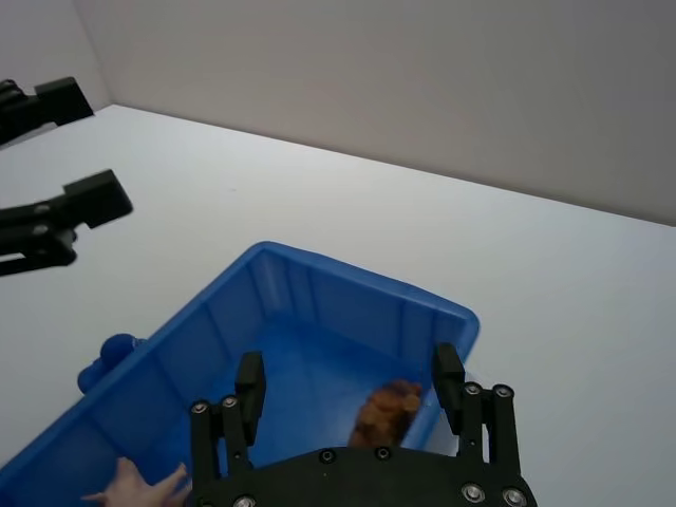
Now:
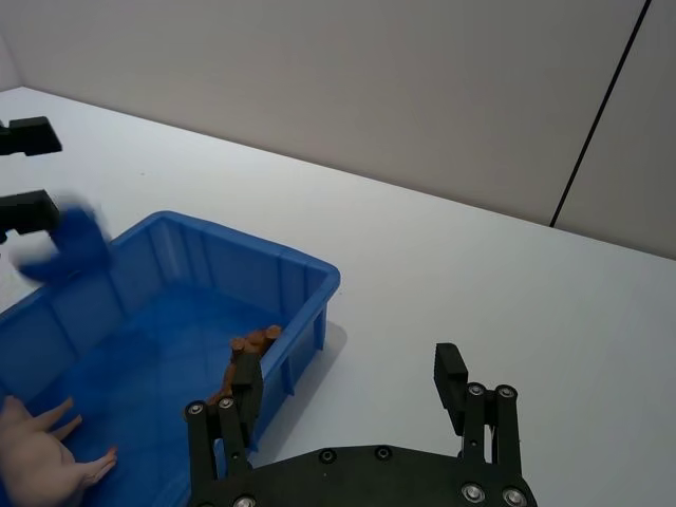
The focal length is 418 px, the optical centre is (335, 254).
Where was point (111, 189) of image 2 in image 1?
[201, 208]
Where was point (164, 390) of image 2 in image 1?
[276, 450]
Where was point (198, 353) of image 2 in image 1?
[309, 404]
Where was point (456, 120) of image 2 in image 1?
[590, 116]
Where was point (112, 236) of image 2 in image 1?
[206, 260]
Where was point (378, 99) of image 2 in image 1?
[490, 96]
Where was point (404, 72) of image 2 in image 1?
[524, 63]
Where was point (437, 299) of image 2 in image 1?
[582, 338]
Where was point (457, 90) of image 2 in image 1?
[594, 80]
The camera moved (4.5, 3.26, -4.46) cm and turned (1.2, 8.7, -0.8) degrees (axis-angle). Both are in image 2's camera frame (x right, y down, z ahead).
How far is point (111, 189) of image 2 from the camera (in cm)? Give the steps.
Match in image 1: (201, 208)
Lens distortion: small
Without the rotation = (201, 208) rotated by (-1.2, -8.7, 0.8) degrees = (128, 212)
Disparity in y = 212 - 189 = 23 px
Pixels from centre = 212 - 254 = -42 px
Depth = (focal length * move down - pixels from centre * move ahead) / disparity = (418 * 3.26 - (-42) * (-4.46)) / 23 = (1362.68 - 187.32) / 23 = 1175.36 / 23 = 51.1 cm
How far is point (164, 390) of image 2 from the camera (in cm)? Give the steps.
Match in image 1: (276, 450)
Lens distortion: small
Without the rotation = (276, 450) rotated by (-1.2, -8.7, 0.8) degrees = (205, 467)
Disparity in y = 467 - 390 = 77 px
Pixels from centre = 467 - 254 = 213 px
Depth = (focal length * move down - pixels from centre * move ahead) / disparity = (418 * 3.26 - 213 * (-4.46)) / 77 = (1362.68 - (-949.98)) / 77 = 2312.66 / 77 = 30.0 cm
